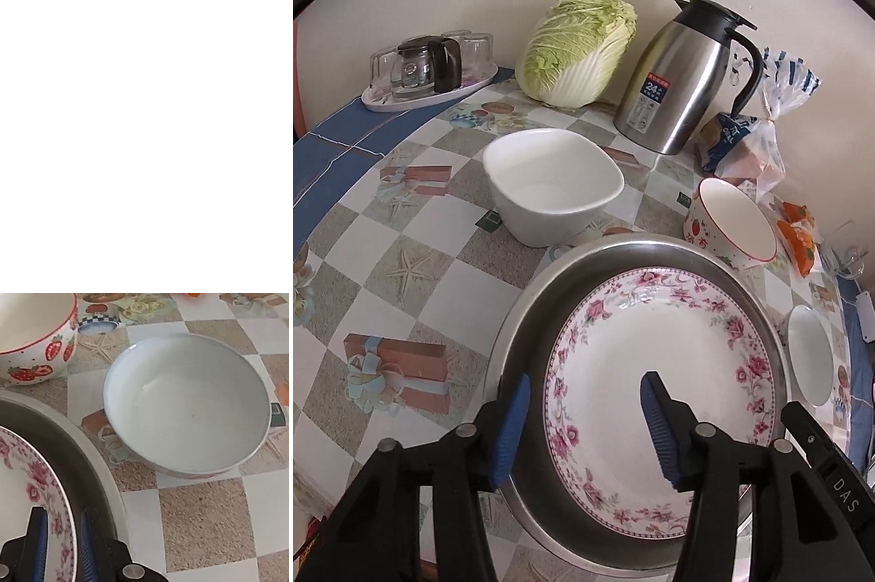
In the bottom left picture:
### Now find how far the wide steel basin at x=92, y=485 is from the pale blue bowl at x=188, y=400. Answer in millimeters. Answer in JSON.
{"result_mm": 109}

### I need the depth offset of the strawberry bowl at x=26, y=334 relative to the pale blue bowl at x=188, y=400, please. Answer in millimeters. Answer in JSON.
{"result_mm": 61}

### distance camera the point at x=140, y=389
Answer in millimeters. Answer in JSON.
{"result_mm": 213}

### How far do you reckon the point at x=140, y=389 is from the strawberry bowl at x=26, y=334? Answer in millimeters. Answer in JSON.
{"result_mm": 160}

